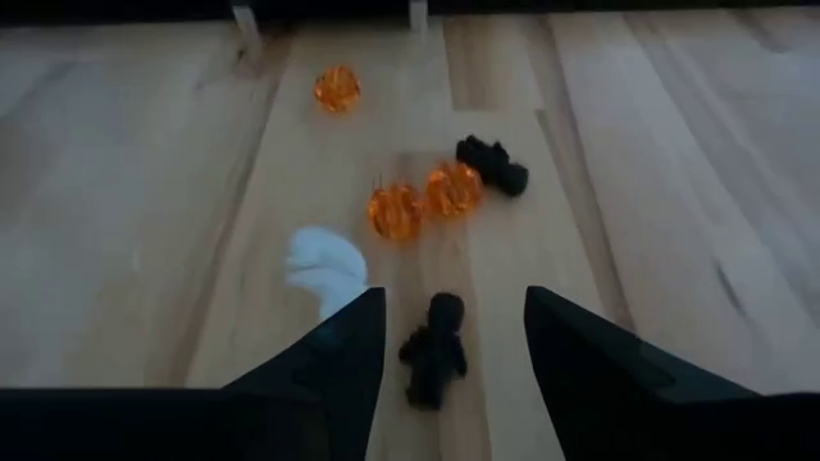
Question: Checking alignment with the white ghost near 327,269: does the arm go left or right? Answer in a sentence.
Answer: The white ghost near 327,269 is positioned to the gripper's left.

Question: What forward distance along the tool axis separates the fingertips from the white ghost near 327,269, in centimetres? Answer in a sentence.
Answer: The remaining forward travel before the fingers are even with the white ghost near 327,269 is 3.6 centimetres.

